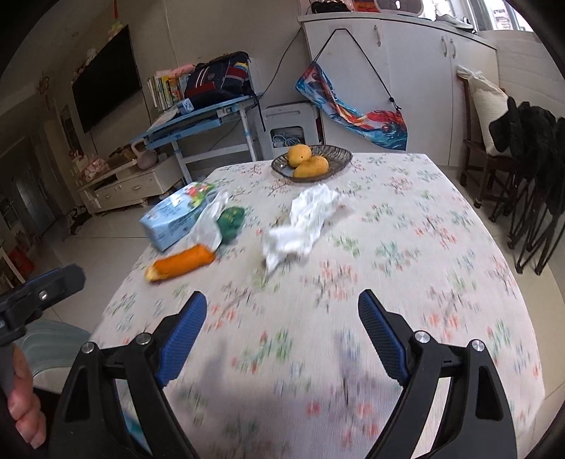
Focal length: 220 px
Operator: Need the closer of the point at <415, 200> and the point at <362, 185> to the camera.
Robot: the point at <415, 200>
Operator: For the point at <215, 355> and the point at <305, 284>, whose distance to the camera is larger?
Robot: the point at <305, 284>
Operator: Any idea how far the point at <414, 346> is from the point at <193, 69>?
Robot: 1686 mm
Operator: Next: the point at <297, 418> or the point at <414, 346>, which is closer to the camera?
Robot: the point at <414, 346>
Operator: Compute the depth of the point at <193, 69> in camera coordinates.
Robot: 1061 mm
